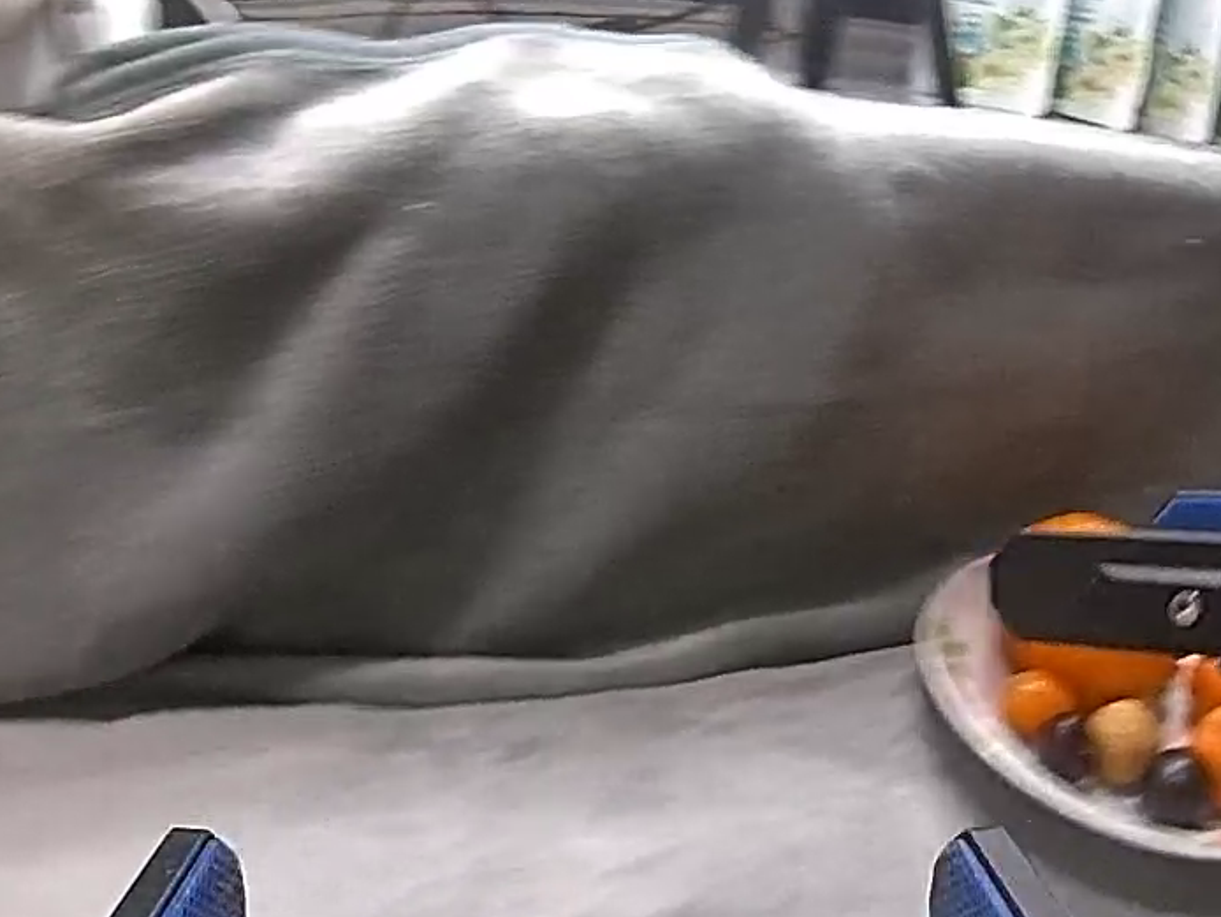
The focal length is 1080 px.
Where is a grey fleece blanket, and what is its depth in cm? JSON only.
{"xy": [574, 349], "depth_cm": 33.5}
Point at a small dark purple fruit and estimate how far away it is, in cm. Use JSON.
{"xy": [1181, 801], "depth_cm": 30.2}
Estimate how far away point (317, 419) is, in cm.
30.9
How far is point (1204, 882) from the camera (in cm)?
29.6
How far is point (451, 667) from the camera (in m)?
0.378
